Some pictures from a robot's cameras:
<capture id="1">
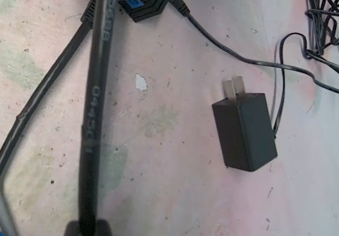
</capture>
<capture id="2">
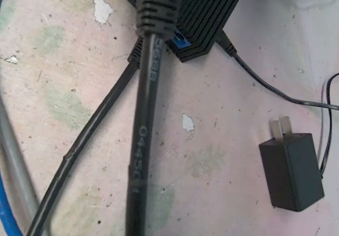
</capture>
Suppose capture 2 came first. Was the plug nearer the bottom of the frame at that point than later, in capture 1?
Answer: yes
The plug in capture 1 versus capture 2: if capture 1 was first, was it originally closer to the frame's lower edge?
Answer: no
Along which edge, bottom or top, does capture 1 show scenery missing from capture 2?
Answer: bottom
